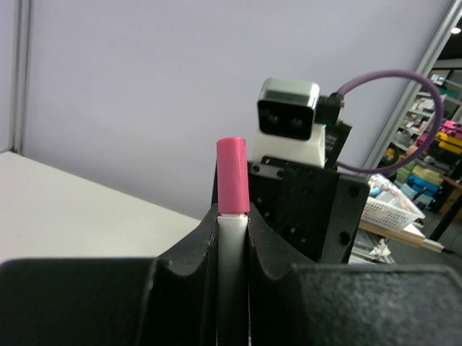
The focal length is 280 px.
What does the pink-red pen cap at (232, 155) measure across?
0.012 metres
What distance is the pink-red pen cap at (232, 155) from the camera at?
0.113 metres
